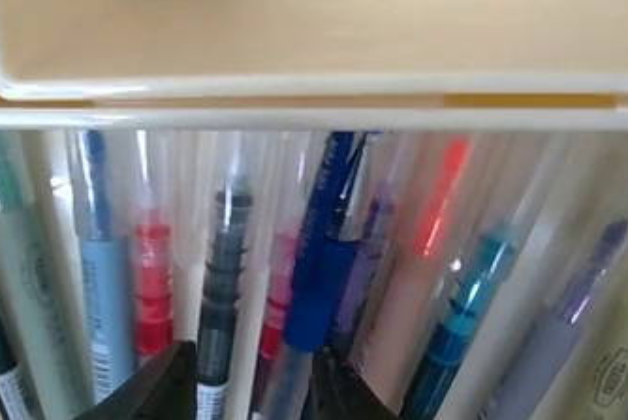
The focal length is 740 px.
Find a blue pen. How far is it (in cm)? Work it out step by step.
Pixel: (94, 179)
Edges: (84, 266), (128, 261)
Size in the image = sqrt((128 - 84)^2 + (266 - 261)^2) = 44 px
True size: about 1.0 cm
Distance from the camera = focal length * true size / size in the image = 740 * 1.0 / 44 = 16.8 cm
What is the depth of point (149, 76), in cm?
9.3
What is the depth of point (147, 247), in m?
0.17
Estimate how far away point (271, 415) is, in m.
0.19
